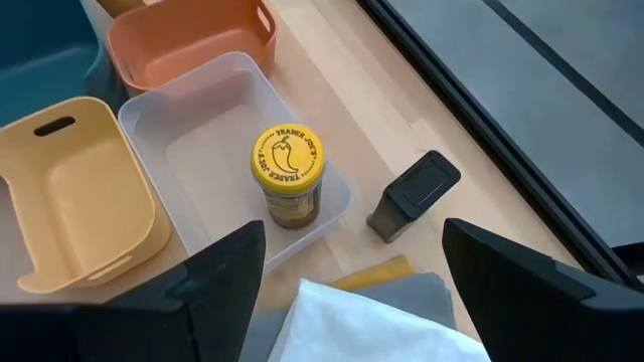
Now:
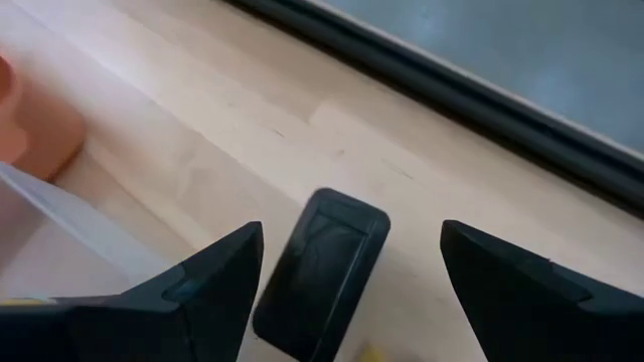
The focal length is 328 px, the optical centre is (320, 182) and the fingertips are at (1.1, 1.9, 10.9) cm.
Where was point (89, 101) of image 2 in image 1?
[281, 48]
